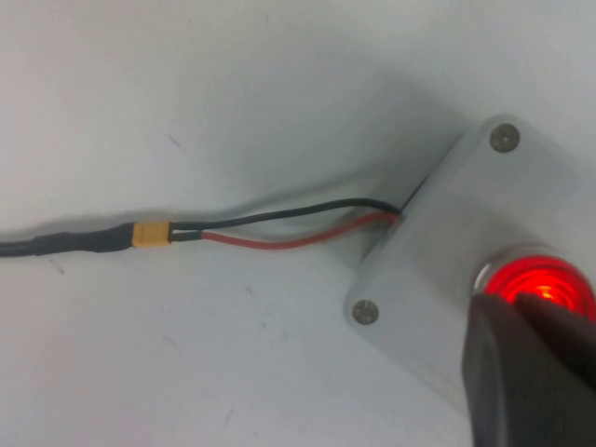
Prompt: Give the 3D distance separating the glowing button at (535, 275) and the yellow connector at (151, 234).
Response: Approx. 150 mm

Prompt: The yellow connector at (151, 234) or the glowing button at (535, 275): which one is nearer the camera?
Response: The glowing button

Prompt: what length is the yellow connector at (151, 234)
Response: Approx. 15 mm

